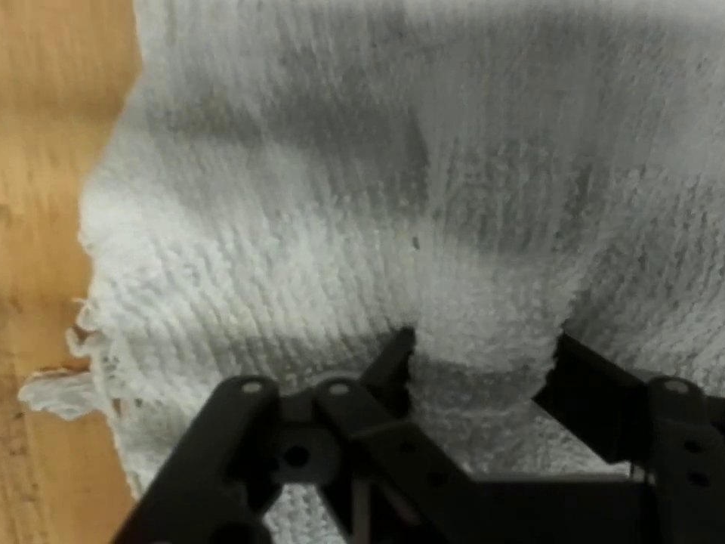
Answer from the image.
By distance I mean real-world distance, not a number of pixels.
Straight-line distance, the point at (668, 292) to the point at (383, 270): 7.9 cm.
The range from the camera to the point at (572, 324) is 15.2 cm.
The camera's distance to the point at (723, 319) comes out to 15.2 cm.
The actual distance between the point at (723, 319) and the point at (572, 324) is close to 4.2 cm.
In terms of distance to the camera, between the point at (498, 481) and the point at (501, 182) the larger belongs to the point at (501, 182).
